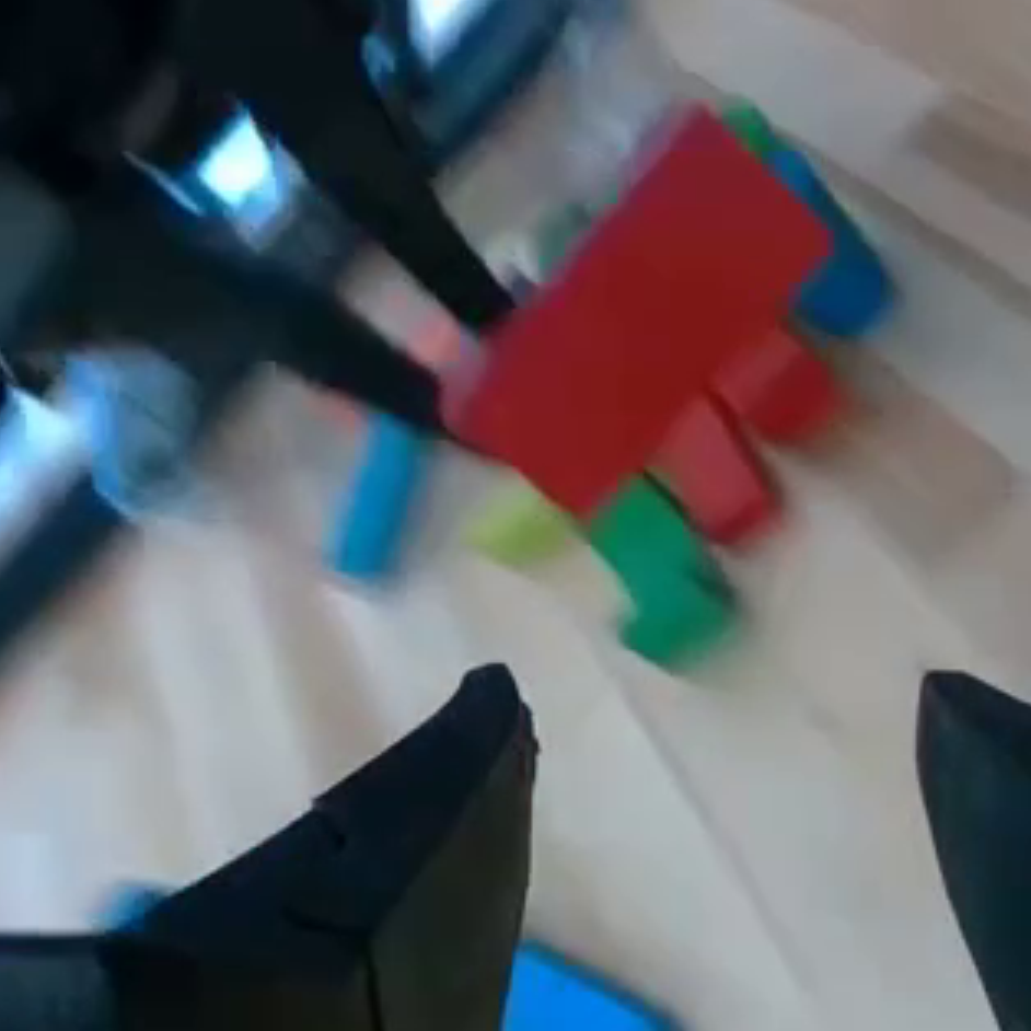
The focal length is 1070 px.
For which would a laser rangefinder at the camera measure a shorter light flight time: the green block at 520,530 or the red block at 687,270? the red block
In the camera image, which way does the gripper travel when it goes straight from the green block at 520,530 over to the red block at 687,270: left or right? right
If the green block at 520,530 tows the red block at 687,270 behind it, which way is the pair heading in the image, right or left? left
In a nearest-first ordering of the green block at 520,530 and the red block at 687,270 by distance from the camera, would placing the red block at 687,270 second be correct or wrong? wrong
